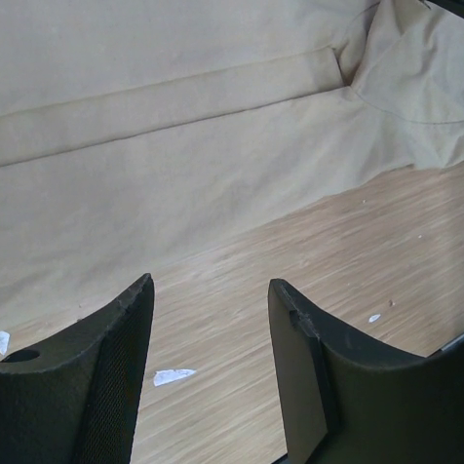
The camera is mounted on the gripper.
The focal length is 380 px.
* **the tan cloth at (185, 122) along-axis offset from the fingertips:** 6.0 inches
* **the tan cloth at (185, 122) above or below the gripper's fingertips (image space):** Above
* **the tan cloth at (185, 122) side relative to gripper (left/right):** Left
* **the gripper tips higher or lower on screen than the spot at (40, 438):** Higher
